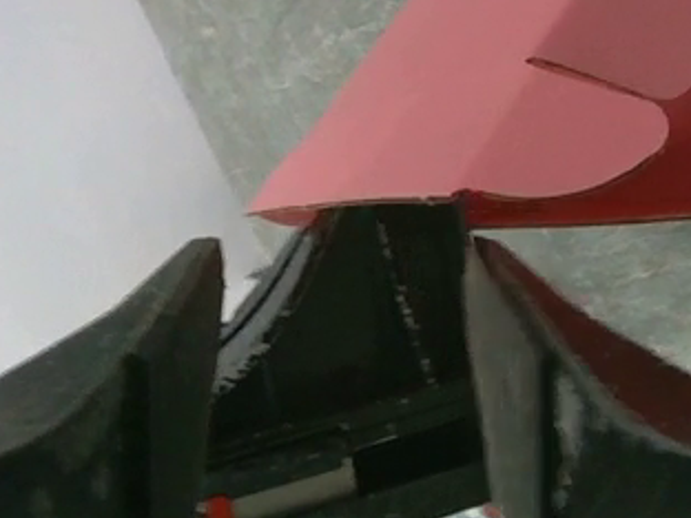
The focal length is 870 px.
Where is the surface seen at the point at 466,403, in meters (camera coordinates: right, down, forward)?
(0.030, 0.035, 0.219)

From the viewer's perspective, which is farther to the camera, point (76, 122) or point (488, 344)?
point (76, 122)

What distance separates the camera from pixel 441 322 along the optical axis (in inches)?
9.04

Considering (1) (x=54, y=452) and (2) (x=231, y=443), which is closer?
(1) (x=54, y=452)

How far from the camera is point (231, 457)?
19.7 centimetres

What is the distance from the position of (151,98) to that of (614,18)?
0.63 metres

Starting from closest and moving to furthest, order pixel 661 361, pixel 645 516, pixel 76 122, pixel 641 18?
pixel 645 516, pixel 661 361, pixel 641 18, pixel 76 122

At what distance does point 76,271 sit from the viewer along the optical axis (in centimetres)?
72.0

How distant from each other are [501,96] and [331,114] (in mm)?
102

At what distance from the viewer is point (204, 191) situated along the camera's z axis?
29.61 inches

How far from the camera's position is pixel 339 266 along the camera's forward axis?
0.730 feet

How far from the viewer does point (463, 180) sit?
11.6 cm

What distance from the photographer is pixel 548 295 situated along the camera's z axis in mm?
116

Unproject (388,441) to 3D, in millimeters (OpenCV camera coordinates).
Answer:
(10, 43, 212)

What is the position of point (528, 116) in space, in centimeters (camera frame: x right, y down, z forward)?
(2.5, -2.0, 11.9)

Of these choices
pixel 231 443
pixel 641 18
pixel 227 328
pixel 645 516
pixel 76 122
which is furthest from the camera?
pixel 76 122

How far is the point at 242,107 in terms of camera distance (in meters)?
0.56

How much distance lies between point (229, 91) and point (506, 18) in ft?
1.43

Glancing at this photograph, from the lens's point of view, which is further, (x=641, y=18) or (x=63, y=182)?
(x=63, y=182)

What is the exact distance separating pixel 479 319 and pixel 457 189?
2.7 cm

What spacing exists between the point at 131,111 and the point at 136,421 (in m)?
0.66

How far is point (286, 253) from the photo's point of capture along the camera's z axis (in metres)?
0.24

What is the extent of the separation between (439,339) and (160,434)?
13.5cm
